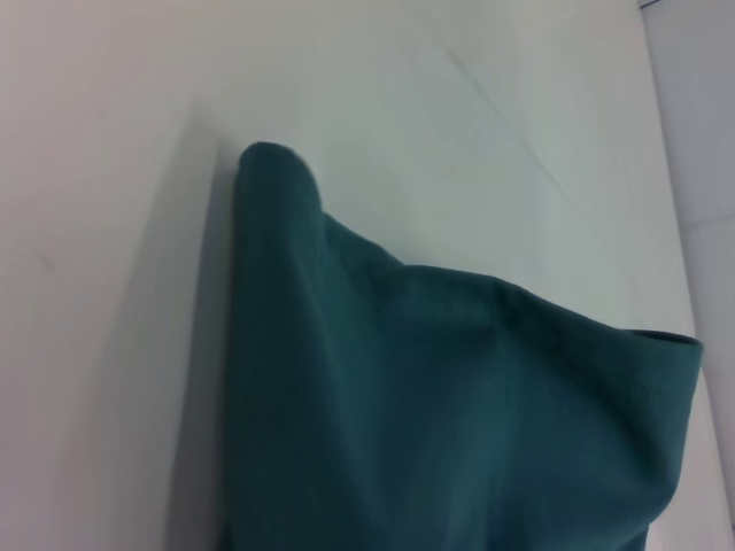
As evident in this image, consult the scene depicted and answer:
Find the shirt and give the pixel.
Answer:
[447,390]

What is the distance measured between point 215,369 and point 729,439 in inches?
31.21

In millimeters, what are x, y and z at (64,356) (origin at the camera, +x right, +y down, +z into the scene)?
(-70, 18, 167)

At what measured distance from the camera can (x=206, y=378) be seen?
200 millimetres

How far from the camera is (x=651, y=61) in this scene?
41.51 inches

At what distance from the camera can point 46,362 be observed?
0.536ft

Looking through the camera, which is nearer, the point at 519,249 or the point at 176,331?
the point at 176,331

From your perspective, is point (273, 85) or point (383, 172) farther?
point (383, 172)

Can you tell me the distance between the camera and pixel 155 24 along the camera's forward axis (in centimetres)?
21.5

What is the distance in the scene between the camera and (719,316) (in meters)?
0.878

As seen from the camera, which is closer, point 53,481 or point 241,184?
point 53,481

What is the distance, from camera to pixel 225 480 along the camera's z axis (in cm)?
19.5

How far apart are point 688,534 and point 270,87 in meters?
0.550

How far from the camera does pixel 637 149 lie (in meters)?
0.829

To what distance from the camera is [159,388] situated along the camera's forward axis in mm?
188

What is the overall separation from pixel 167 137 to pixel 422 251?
0.478 ft

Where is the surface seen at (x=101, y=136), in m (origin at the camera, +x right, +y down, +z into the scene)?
(-0.070, -0.039, 0.190)

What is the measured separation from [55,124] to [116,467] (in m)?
0.088
